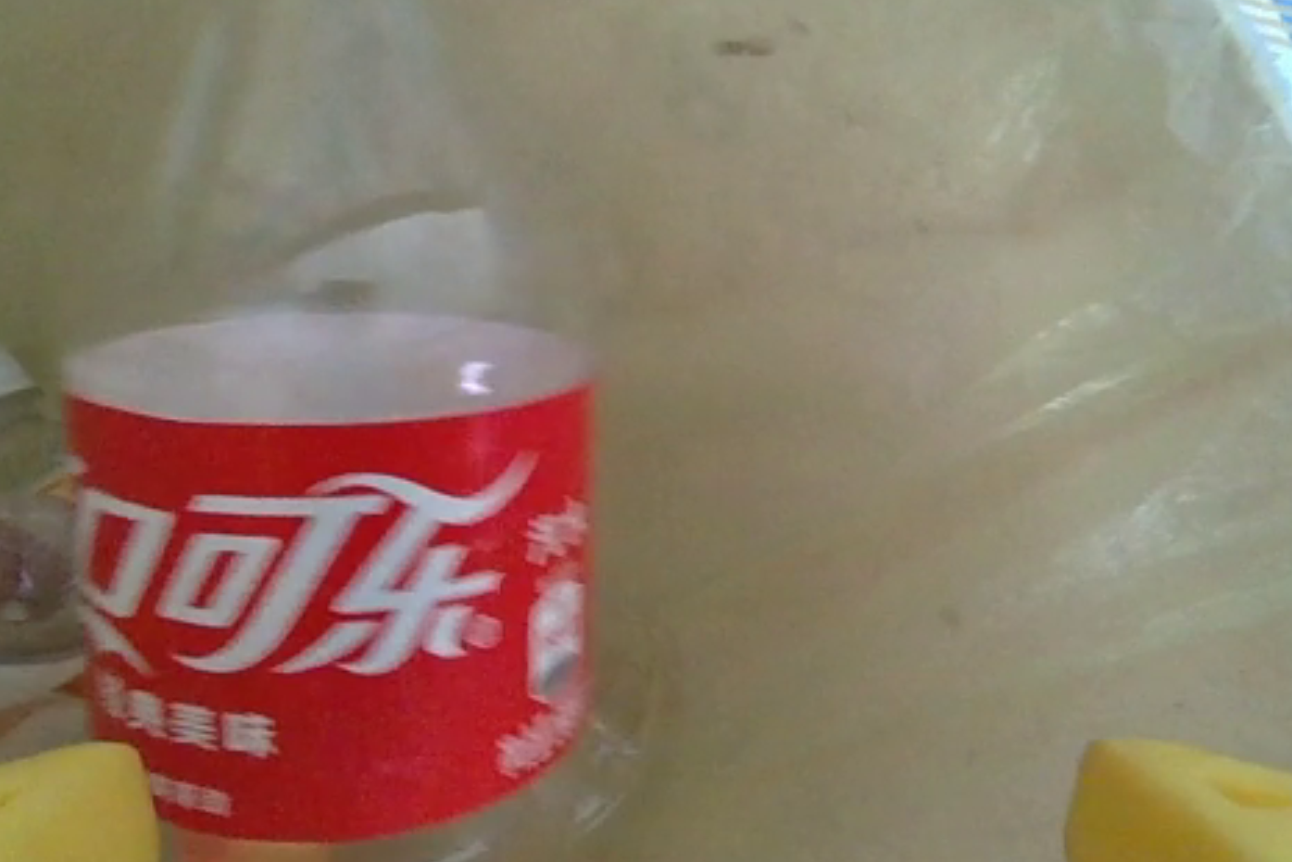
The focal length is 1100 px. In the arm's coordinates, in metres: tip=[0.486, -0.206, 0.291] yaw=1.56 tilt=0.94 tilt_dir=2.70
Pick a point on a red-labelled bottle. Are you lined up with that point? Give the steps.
Red-labelled bottle: at (326, 579)
Going straight down, the gripper lands at: (461, 802)
Error right in the image ~ -0.019 m
Error up in the image ~ 0.021 m
Image right, in the arm's axes = (cos(yaw), sin(yaw)) = (cos(1.56), sin(1.56)) = (0.011, 1.000)
Image up, in the arm's axes = (-sin(yaw), cos(yaw)) = (-1.000, 0.011)
Move = error right * image right + error up * image up = -0.019 * (0.011, 1.000) + 0.021 * (-1.000, 0.011) = (-0.021, -0.019) m
Target = tip + move = (0.486, -0.206) + (-0.021, -0.019) = (0.465, -0.225) m
Length of the move = sqrt((-0.021)**2 + (-0.019)**2) = 0.028 m
Lined up (within 0.02 m)? 0.028 >= 0.02, so no
